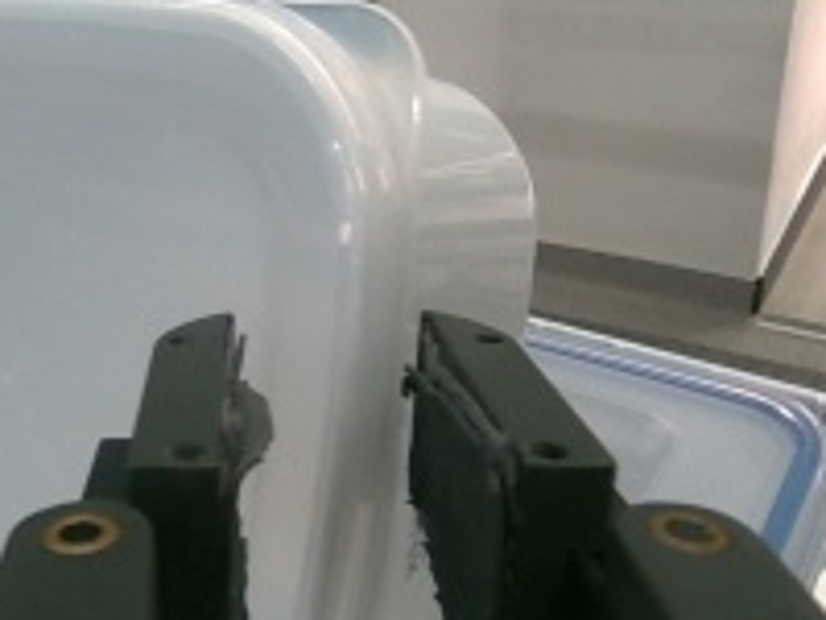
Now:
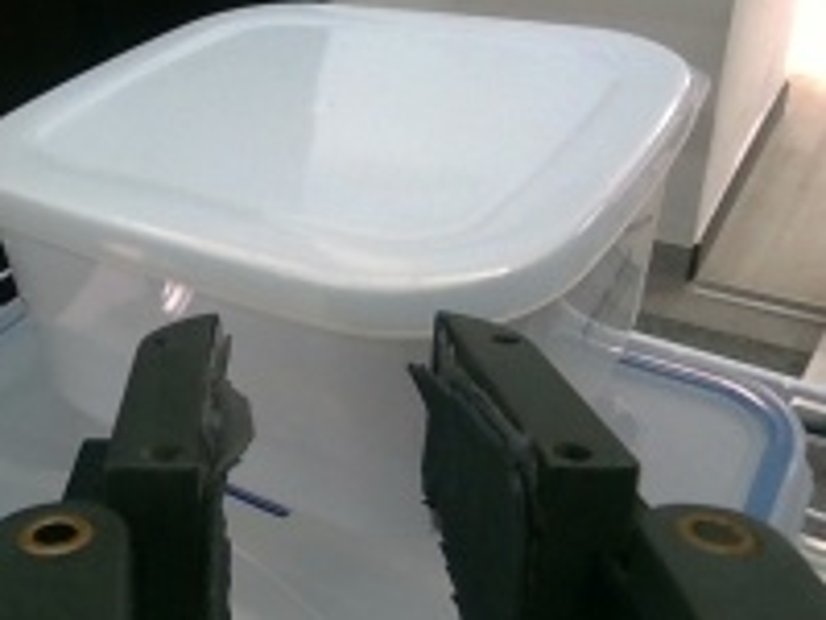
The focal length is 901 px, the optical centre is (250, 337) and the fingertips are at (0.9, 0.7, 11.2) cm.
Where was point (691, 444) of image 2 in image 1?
[726, 458]
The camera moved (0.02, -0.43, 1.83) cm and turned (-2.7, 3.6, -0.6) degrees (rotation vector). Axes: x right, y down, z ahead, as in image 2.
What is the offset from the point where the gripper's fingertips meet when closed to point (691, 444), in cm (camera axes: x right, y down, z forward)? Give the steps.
In image 1: (726, 458)
Lens distortion: small
Corrected for the turn = (726, 458) rotated by (2.7, -3.6, 0.6) degrees = (653, 417)
Shift in x = 653 - 691 = -38 px
Pixels from centre = 653 - 250 = 403 px
Depth = (focal length · move right - pixels from centre · move ahead) / shift = (901 · 0.02 - 403 · 1.83) / (-38) = (18.02 - 737.49) / (-38) = -719.47 / (-38) = 18.9 cm
Right of the camera = (x - centre x) · depth / focal length = (691 - 250) · 18.9 / 901 = 9.3 cm
Down from the camera = (y - centre y) · depth / focal length = (444 - 337) · 18.9 / 901 = 2.2 cm
Offset = (right, down, depth) - fingertips = (9.3, 2.2, 18.9) - (0.9, 0.7, 11.2) = (8.4, 1.5, 7.7) cm
Would closing now pinch that exact spot? no
